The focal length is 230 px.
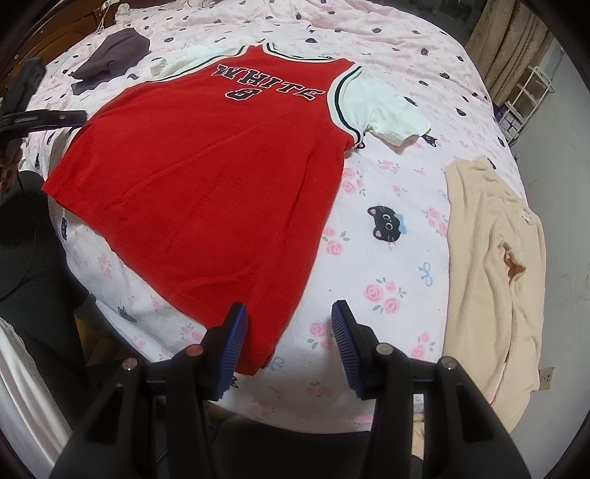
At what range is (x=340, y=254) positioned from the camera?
0.163 metres

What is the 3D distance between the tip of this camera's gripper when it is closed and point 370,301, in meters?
0.062

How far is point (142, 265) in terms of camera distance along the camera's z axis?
0.561 feet

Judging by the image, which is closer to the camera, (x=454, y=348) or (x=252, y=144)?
(x=454, y=348)

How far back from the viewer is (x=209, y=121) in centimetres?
20.2

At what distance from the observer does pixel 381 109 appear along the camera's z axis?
0.782ft

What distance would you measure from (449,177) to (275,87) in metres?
0.248

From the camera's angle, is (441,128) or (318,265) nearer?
(318,265)

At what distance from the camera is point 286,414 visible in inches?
7.13

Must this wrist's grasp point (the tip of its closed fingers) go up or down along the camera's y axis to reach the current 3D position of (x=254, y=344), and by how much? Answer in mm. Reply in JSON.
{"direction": "down", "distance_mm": 28}

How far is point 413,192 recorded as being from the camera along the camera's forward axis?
0.641 ft

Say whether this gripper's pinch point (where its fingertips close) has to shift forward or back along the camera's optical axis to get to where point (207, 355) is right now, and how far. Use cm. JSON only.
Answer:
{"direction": "back", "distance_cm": 5.2}

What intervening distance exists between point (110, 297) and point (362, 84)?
0.462 metres

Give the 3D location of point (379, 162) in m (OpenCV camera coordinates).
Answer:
(0.098, -0.092, 0.219)

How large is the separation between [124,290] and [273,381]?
182mm

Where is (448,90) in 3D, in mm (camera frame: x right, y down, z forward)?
(427, -420, 380)

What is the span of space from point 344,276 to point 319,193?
0.067 meters

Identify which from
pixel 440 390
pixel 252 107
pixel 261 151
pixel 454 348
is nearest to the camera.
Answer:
pixel 440 390

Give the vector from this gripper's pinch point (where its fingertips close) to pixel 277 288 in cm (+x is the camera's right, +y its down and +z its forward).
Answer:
(-0.9, -0.9, 2.1)

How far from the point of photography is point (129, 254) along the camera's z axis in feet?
0.563

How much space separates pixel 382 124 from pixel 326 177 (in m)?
0.132

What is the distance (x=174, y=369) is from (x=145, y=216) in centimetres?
15.0

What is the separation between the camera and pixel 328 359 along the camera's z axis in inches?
5.97

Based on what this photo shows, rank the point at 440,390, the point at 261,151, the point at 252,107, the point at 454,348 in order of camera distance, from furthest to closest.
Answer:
1. the point at 252,107
2. the point at 261,151
3. the point at 454,348
4. the point at 440,390

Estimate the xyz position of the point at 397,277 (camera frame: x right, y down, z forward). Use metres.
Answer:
(0.082, 0.022, 0.158)

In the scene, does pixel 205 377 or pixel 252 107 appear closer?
pixel 205 377

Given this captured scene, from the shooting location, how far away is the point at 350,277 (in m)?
0.158
